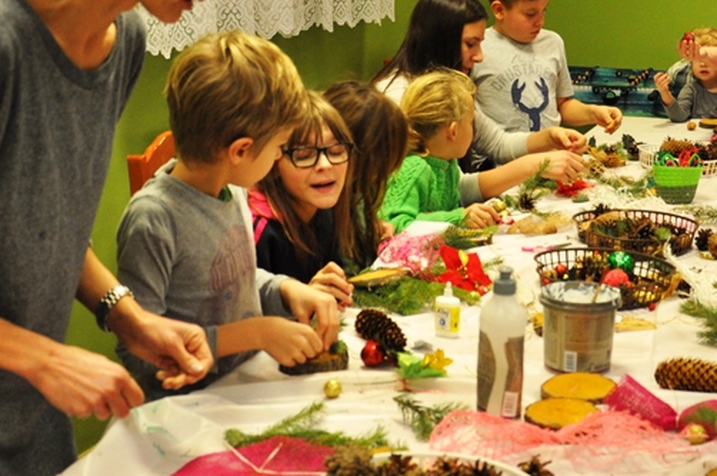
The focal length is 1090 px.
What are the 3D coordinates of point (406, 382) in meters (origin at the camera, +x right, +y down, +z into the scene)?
(0.08, 0.23, 1.79)

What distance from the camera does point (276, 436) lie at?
5.10 ft

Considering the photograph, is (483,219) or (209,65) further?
(483,219)

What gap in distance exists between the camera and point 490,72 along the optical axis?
4115 mm

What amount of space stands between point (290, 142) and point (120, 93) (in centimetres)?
76

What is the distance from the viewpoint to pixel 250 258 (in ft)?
7.00

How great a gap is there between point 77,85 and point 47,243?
0.21m

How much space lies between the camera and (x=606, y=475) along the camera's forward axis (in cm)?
147

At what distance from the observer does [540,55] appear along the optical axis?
4255 mm

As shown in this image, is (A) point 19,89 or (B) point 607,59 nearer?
(A) point 19,89

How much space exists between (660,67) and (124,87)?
5138 millimetres

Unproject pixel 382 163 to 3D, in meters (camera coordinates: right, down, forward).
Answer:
(0.06, -0.19, 2.73)

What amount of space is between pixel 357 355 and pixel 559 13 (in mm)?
4873

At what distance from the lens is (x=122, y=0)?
1456 millimetres

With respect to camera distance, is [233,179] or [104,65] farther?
[233,179]

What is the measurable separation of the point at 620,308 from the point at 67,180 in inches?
45.4

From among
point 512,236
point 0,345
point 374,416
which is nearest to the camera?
point 0,345

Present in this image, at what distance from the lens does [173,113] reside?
6.74ft

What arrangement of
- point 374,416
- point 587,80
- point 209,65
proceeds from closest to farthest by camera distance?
1. point 374,416
2. point 209,65
3. point 587,80

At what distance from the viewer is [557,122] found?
4335 millimetres

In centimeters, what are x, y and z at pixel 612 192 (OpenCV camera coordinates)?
(74, -13, 313)

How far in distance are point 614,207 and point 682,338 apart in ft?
3.10

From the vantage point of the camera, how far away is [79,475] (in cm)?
146
